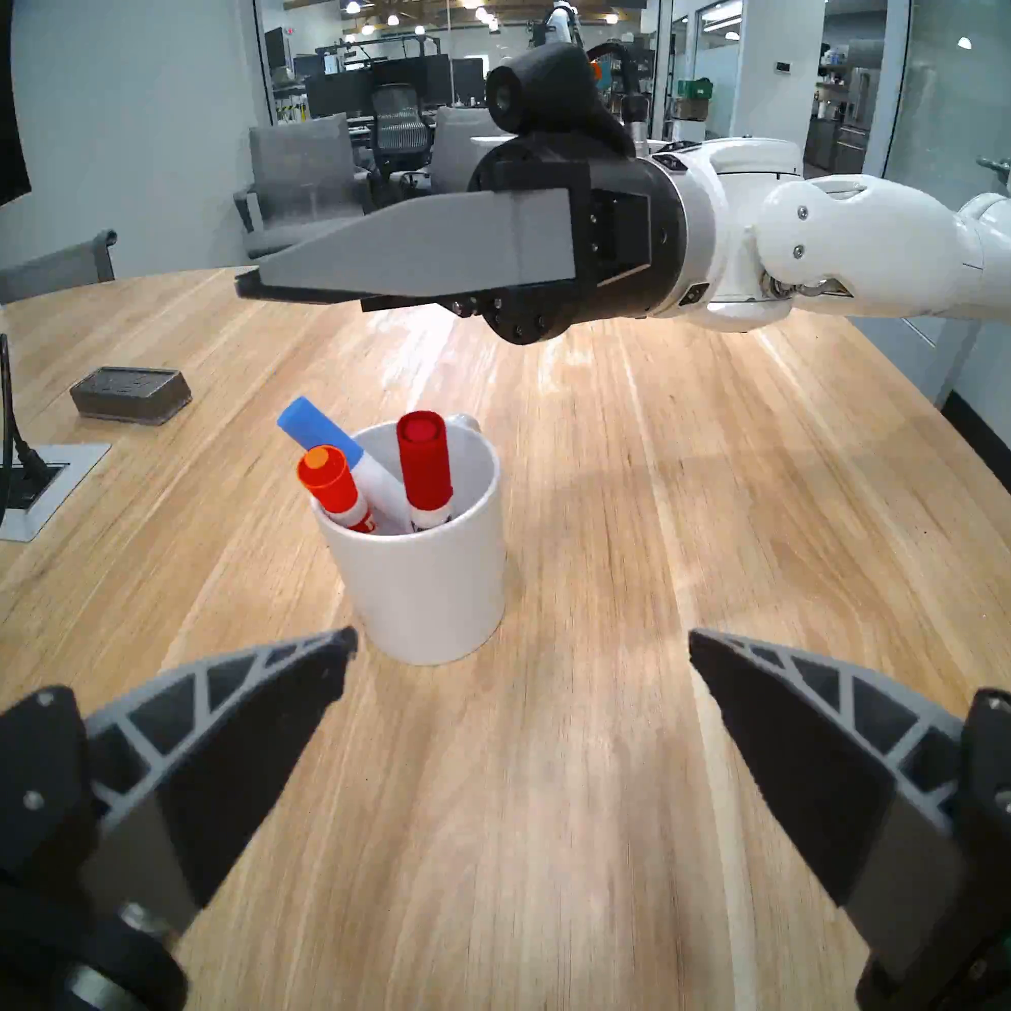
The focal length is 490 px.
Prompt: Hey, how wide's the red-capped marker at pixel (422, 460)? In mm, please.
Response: 17 mm

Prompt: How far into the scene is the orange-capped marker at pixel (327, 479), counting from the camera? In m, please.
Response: 0.171 m

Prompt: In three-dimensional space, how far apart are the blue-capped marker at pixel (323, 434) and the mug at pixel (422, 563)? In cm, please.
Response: 6.3 cm

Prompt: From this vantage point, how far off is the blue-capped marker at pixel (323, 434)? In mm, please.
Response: 185 mm

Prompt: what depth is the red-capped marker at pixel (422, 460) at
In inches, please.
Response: 6.6 in

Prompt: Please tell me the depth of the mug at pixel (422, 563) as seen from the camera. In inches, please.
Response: 7.8 in

